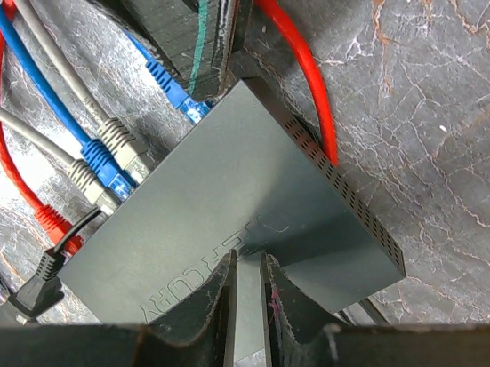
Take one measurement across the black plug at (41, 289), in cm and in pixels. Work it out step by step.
Real span ≈ 4.2 cm
Edges: (21, 315), (65, 259)
Apparent span = √((65 - 21)² + (315 - 259)²) = 71 px
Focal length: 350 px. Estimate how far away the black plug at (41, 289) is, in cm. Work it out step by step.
Distance = focal length · real span / apparent span = 350 · 4.2 / 71 = 20.7 cm
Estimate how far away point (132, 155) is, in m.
0.162
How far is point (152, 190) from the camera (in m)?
0.154
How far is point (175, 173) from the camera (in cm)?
14.7
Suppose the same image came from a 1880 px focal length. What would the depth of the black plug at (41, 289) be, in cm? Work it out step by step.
Distance = focal length · real span / apparent span = 1880 · 4.2 / 71 = 111.2 cm
